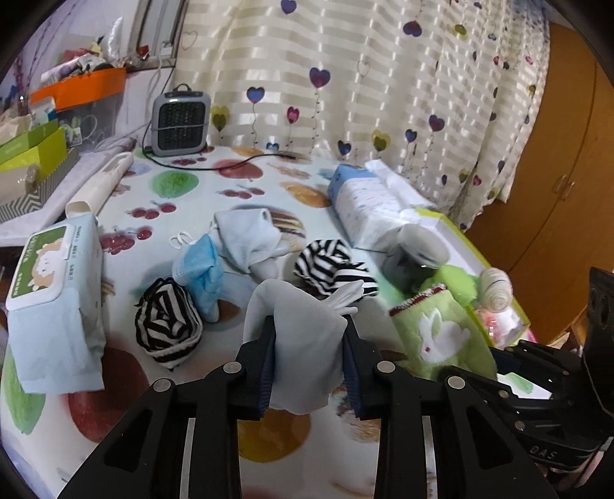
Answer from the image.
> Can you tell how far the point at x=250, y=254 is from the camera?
20.7 cm.
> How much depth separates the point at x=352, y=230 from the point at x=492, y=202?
53.2 cm.
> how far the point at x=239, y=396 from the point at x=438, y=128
96.1 cm.
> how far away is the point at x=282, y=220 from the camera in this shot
31.1 cm.
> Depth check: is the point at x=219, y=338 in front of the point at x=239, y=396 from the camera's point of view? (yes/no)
No.
